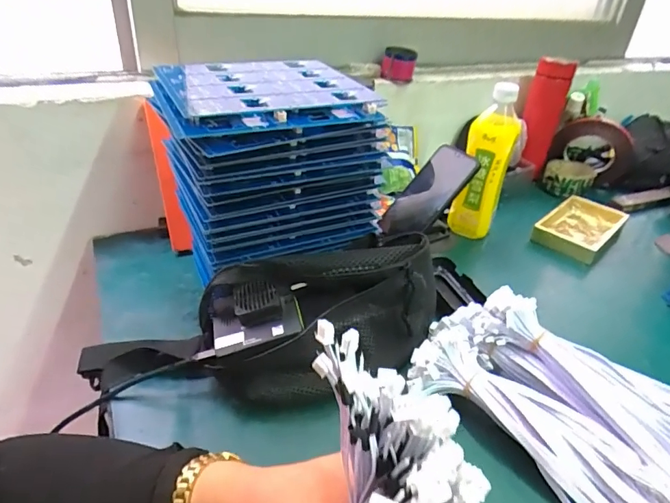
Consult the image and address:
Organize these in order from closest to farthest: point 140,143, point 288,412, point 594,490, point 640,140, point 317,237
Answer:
point 594,490 → point 288,412 → point 317,237 → point 140,143 → point 640,140

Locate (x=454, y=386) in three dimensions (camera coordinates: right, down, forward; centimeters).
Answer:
(10.8, 12.1, 41.4)

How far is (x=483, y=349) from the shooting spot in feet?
1.491

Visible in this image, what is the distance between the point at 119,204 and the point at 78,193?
0.054 meters

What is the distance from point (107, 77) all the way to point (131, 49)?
0.211 ft

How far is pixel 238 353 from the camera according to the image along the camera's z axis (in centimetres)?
39.1

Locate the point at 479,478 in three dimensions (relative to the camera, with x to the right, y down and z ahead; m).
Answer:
(0.060, 0.094, 0.191)

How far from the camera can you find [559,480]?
0.355 metres

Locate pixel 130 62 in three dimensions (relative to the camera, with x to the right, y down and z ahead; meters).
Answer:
(-0.300, -0.278, 0.673)

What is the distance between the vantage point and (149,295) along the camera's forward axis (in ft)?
1.797

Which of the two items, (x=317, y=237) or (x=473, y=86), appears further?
(x=473, y=86)

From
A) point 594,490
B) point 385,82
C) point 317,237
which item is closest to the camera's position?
point 594,490

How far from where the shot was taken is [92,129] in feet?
1.883

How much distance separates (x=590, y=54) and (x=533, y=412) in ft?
2.909

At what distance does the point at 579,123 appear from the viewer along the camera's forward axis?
842 mm

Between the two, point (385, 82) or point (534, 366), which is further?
point (385, 82)

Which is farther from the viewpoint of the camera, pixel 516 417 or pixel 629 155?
pixel 629 155

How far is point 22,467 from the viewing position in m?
0.314

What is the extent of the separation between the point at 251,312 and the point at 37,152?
0.378 metres

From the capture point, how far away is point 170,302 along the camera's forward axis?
1.769 feet

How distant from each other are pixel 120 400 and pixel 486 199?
0.526m

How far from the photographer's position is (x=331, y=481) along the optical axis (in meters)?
0.226

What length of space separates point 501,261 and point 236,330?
450mm
